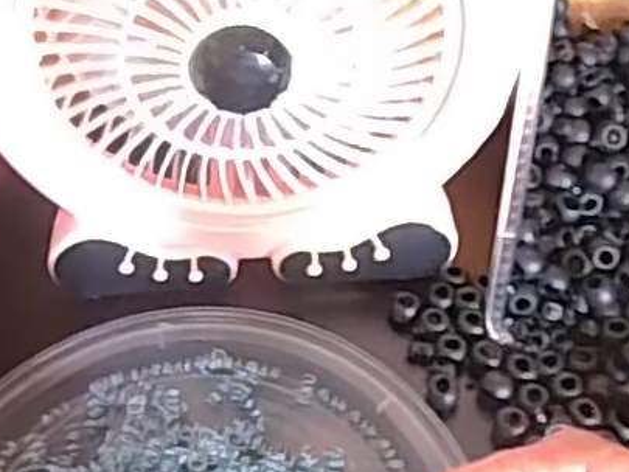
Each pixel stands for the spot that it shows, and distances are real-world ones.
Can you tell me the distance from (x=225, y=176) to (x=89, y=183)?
64 mm

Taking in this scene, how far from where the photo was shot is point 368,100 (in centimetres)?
41.2

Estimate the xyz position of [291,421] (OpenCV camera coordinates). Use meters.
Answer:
(-0.011, 0.082, 0.427)

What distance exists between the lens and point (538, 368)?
44.0cm

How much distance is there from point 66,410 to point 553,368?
22.3cm

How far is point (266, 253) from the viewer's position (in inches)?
18.27

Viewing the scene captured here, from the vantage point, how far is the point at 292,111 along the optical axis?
40.9 centimetres

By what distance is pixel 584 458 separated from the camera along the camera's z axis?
277 mm

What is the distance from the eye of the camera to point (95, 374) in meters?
0.44

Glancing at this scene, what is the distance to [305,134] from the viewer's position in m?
0.42

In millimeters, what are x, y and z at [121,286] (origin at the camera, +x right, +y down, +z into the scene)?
(-94, 24, 458)

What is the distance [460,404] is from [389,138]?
0.13 meters

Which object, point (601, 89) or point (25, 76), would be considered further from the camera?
point (601, 89)

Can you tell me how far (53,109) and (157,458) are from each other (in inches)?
6.17

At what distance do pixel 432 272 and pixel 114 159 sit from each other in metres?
0.16

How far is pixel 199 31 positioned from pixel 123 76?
0.04 m

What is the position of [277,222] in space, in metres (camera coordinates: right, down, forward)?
(-0.018, -0.007, 0.457)

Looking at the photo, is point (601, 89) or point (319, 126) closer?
point (319, 126)

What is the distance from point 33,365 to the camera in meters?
0.43

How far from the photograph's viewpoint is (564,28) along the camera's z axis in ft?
1.60
